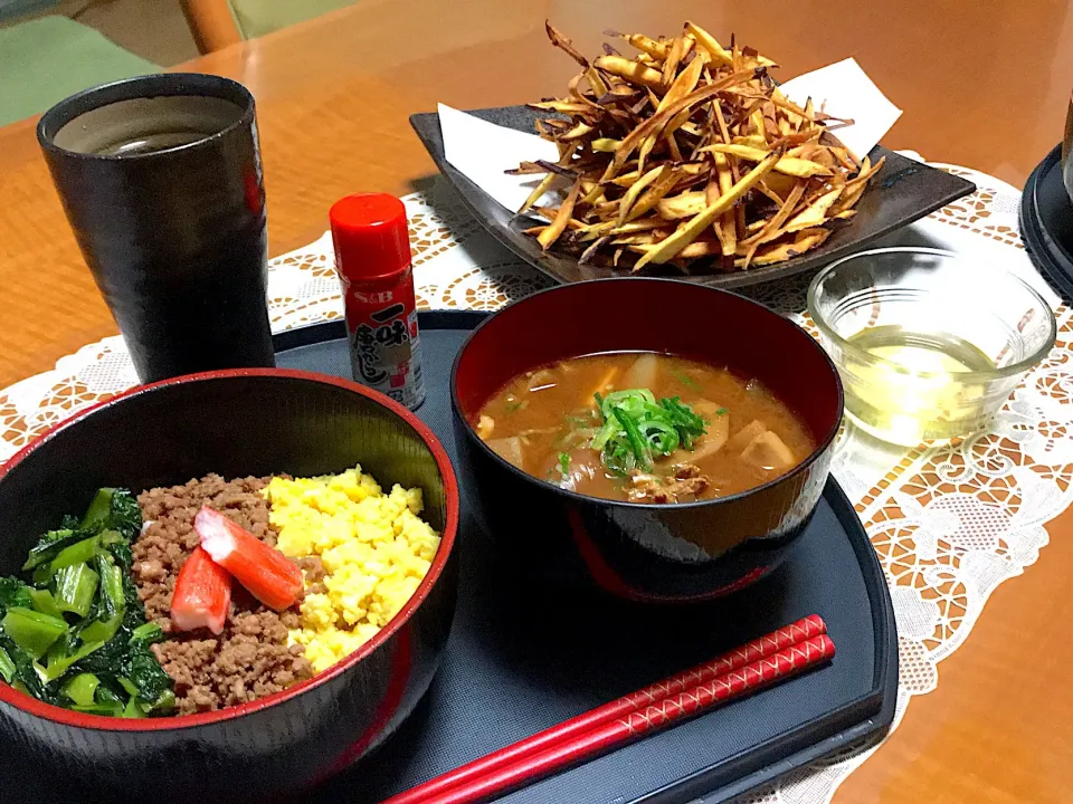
Longest side of the spice shaker bottle @ (x=379, y=294) — how long in centimetres? Number only.
7.5

For my lab report, what is the width of the spice shaker bottle @ (x=379, y=294) in centimetres? Number only.
2.5

Let's figure out how wide the clear glass bowl @ (x=927, y=340) is. [centimetres] Number only.
9.2

